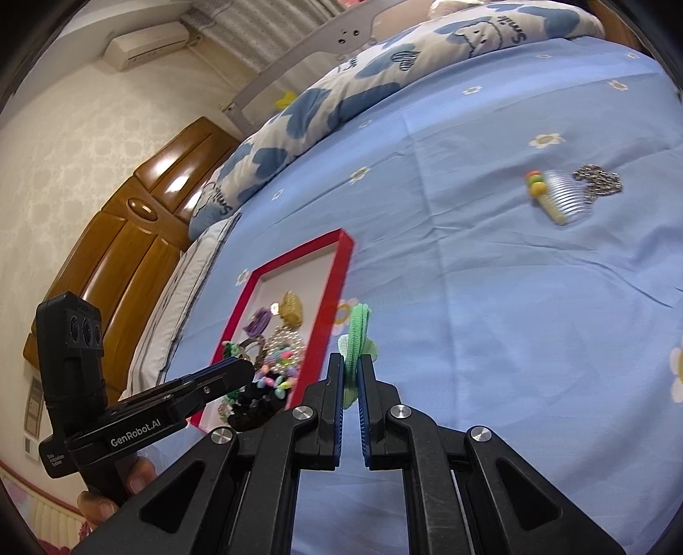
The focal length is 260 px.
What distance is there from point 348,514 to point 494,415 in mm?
126

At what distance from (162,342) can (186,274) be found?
238 mm

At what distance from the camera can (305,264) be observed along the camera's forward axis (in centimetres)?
39.3

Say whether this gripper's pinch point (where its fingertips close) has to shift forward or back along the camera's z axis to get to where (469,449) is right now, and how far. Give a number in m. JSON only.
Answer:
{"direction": "back", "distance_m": 0.067}

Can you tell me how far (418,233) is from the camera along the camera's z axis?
27.7 cm

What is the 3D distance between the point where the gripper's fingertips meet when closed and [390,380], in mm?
84

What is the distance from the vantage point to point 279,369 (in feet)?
0.888

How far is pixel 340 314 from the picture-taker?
282mm

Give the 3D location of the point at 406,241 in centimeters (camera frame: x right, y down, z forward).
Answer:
(6.6, -5.8, 28.3)

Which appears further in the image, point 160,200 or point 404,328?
point 160,200

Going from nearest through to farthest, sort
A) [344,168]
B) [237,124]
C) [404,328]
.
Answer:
[404,328] → [344,168] → [237,124]

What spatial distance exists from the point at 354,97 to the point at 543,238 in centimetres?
76.0

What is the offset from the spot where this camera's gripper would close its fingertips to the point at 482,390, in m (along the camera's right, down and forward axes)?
(0.088, 0.027, 0.020)

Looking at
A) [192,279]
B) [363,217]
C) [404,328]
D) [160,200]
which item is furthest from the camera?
[160,200]

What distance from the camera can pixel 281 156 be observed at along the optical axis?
0.827 metres

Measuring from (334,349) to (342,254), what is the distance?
0.121m

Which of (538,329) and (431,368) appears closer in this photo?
(538,329)

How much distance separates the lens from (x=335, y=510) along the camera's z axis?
15.0 centimetres

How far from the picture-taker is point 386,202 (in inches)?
13.79

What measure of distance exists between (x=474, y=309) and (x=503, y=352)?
4.5 centimetres

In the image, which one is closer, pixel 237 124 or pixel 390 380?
pixel 390 380

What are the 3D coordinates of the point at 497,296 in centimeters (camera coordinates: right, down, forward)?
(11.7, 0.2, 18.1)

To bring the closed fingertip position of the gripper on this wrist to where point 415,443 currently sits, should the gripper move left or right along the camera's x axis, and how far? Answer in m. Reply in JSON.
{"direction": "right", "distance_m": 0.018}

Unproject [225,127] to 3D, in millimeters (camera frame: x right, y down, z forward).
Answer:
(-859, -1179, 1444)

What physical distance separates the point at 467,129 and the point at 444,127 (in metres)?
0.057

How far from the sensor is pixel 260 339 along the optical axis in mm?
345

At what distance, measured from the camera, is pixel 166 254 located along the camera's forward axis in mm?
1003
